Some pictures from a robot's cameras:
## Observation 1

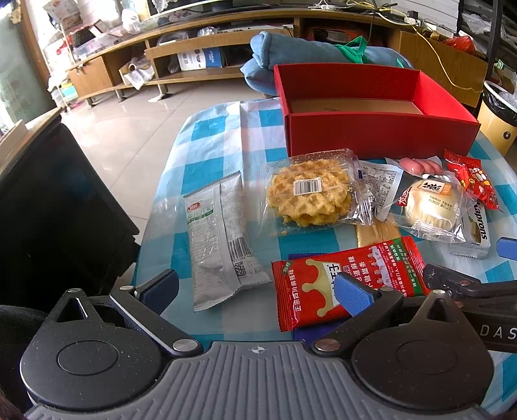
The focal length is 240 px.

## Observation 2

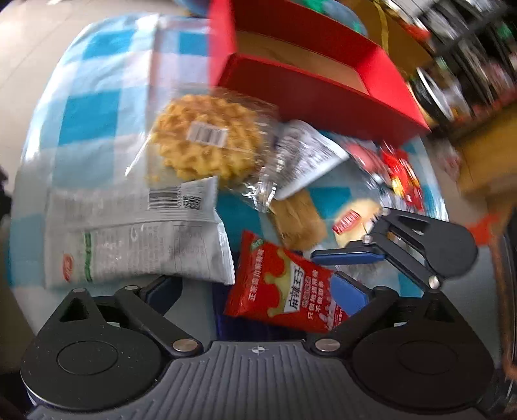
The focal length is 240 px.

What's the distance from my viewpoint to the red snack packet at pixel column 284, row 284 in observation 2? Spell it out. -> sixteen centimetres
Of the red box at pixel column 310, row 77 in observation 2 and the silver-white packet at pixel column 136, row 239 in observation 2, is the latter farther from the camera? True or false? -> false
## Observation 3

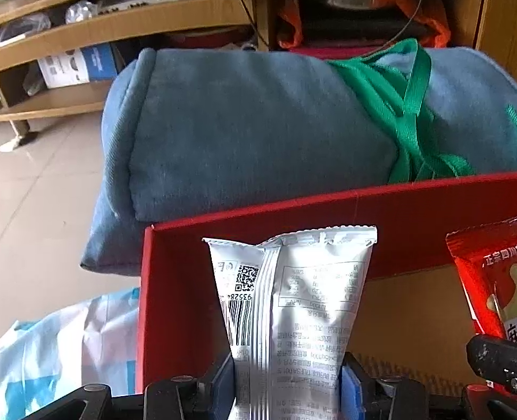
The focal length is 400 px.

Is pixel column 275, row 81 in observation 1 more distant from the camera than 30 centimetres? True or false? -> true
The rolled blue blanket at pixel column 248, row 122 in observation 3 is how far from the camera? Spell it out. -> twenty-four centimetres
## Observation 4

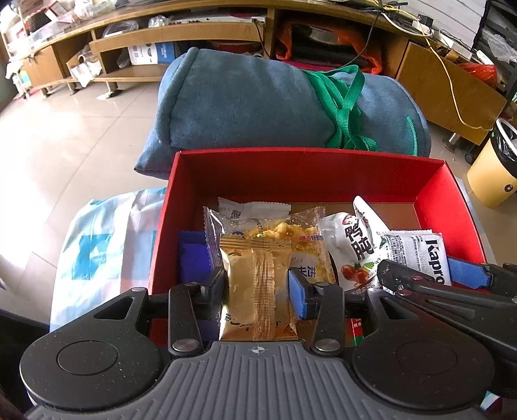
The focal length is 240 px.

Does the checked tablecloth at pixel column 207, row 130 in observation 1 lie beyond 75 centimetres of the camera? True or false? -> false
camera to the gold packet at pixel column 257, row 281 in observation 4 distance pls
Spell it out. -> fourteen centimetres
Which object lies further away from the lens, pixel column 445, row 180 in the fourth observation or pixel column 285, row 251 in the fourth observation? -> pixel column 445, row 180 in the fourth observation
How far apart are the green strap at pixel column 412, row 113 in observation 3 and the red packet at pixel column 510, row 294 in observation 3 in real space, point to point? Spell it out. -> sixteen centimetres
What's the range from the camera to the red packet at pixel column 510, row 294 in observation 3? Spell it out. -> fourteen centimetres
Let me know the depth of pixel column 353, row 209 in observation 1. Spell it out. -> twenty centimetres
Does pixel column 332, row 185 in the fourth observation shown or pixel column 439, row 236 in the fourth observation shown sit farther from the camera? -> pixel column 332, row 185 in the fourth observation shown
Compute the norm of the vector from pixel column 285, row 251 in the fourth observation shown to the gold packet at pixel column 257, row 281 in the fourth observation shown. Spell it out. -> three centimetres
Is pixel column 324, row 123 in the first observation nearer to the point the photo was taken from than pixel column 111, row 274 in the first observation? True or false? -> true
